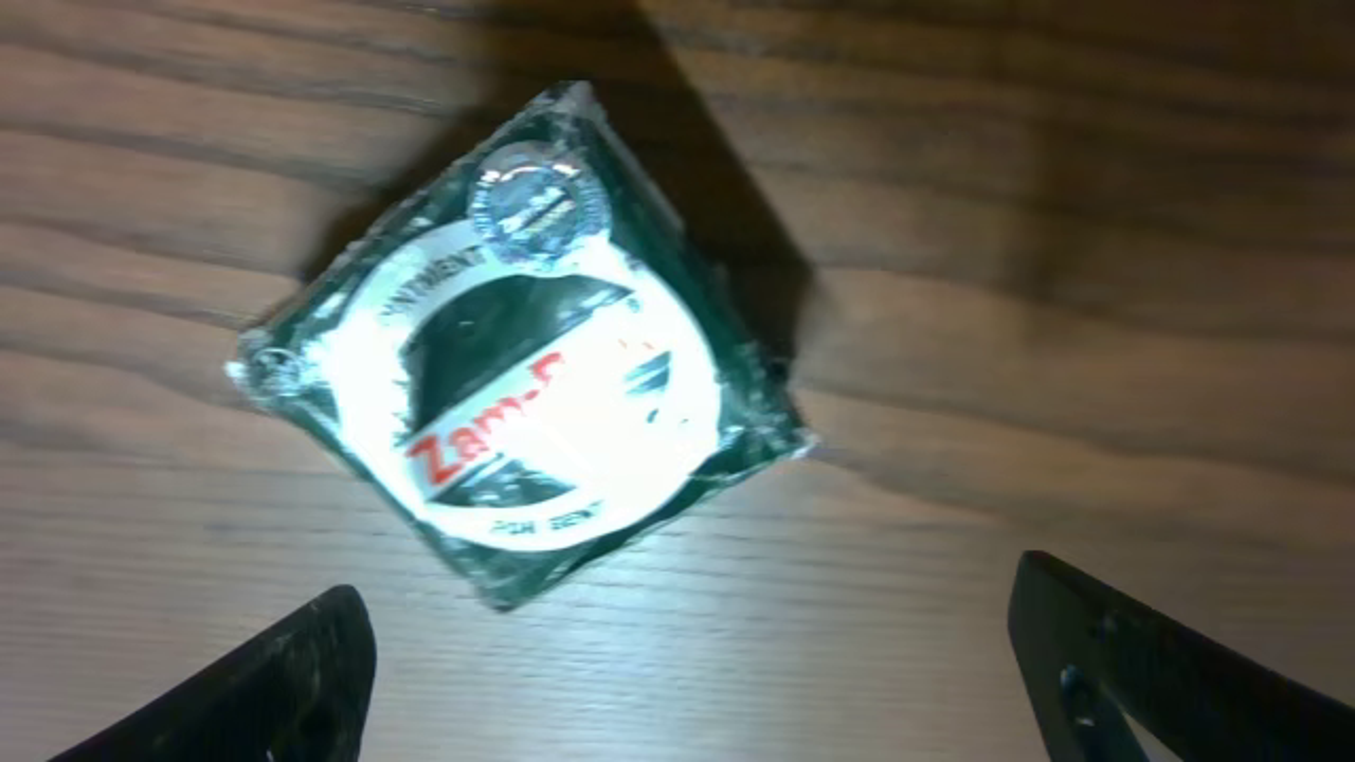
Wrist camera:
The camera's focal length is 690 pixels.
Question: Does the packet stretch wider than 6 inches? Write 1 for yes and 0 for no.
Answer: 0

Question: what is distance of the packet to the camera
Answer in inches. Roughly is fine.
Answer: Roughly 4 inches.

